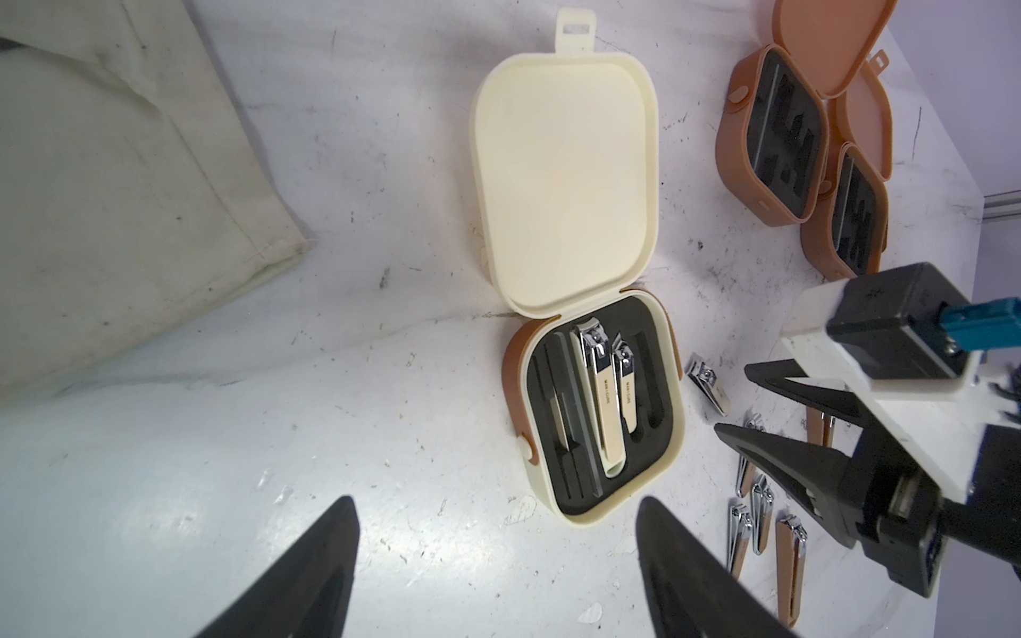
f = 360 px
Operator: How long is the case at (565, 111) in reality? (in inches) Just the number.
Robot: 8.6
